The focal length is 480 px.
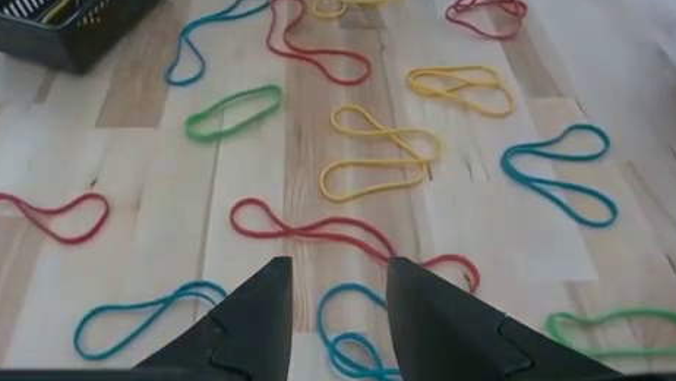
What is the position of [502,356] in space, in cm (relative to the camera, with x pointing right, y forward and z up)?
(2.2, 6.4, -2.2)

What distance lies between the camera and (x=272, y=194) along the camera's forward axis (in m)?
0.29

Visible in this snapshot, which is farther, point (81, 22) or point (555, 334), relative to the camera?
point (81, 22)

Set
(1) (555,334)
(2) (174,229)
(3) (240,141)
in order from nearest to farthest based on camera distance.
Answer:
(1) (555,334)
(2) (174,229)
(3) (240,141)

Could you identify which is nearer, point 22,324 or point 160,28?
point 22,324

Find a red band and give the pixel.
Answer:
[324, 233]

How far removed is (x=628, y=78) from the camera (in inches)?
15.10

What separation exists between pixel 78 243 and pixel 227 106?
138mm

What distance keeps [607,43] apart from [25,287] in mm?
461

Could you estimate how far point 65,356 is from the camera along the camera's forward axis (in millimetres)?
222

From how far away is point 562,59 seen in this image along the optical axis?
394 millimetres

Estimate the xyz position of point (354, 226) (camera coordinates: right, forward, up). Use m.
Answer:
(0.009, 0.282, -0.021)

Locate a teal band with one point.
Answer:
(360,350)

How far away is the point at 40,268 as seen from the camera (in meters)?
0.25

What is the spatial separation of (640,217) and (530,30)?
0.630 ft

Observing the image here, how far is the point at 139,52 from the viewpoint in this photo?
0.37 m

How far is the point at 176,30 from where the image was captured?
38.9cm

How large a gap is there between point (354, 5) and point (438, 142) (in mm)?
173

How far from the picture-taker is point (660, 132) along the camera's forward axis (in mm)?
348
